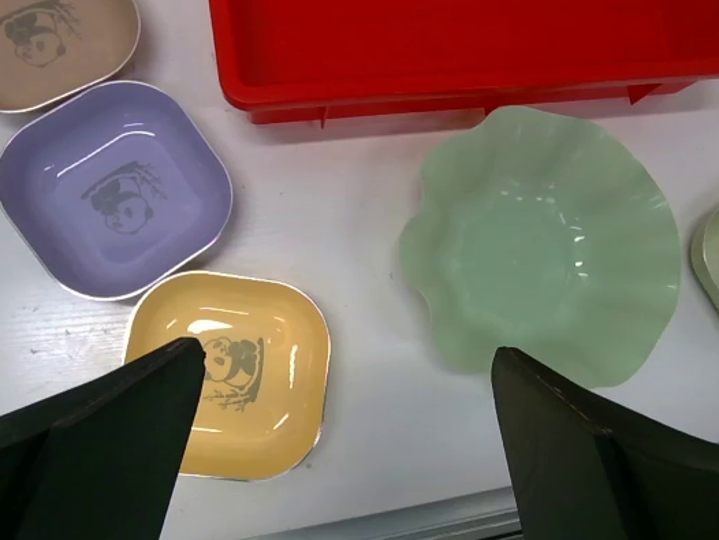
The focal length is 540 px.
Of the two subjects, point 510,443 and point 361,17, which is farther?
point 361,17

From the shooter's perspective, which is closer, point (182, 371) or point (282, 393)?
point (182, 371)

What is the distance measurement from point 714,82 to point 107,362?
60.3 centimetres

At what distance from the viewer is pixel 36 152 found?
1.290 ft

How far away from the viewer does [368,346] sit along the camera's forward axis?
16.92 inches

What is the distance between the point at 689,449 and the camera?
0.245 ft

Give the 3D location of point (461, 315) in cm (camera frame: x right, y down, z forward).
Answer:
(8.4, 3.8, 44.3)

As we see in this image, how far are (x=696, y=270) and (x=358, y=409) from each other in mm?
329

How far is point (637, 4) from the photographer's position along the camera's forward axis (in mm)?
517

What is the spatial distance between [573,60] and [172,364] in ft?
1.607

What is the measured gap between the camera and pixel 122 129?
41.8 cm

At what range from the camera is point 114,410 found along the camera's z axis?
10.0 centimetres

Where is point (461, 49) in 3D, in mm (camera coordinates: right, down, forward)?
(90, -194, 480)

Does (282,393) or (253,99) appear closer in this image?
(253,99)

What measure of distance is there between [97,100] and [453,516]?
0.419m

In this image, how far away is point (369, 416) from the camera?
422 millimetres

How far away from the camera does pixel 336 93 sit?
0.376m
